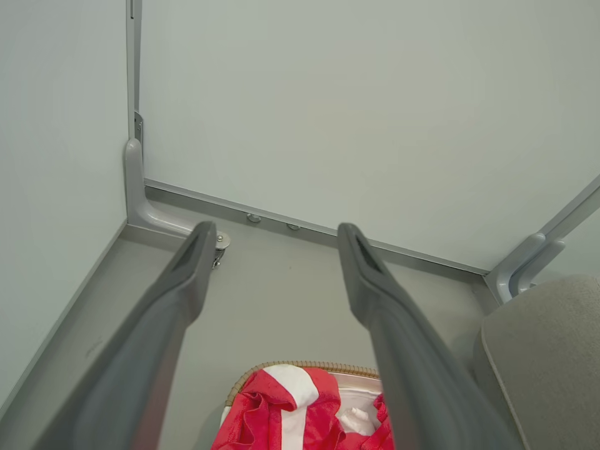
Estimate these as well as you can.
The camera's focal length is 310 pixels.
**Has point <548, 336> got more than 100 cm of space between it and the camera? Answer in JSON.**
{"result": false}

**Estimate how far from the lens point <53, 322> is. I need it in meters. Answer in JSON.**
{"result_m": 0.379}

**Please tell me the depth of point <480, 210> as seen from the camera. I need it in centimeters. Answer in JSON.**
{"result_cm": 72.3}

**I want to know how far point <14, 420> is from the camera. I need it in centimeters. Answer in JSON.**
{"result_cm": 35.8}

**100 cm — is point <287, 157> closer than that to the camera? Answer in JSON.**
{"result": true}

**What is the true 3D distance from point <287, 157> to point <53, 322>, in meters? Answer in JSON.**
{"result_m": 0.478}

